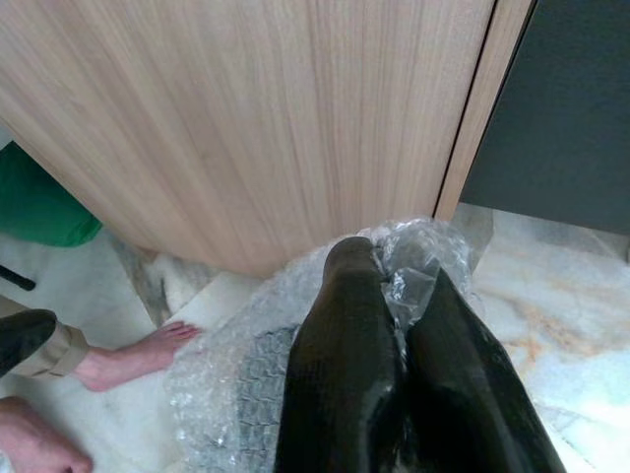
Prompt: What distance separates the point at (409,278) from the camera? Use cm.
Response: 7.2 cm from the camera.

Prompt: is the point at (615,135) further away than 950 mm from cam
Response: No

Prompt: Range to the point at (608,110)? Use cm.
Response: Its depth is about 39.4 cm.

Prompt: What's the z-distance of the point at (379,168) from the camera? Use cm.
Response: Depth: 33.5 cm.

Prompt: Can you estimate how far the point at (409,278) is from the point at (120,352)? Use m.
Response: Somewhere around 0.757 m.

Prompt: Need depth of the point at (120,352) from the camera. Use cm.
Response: Roughly 70.5 cm from the viewpoint.

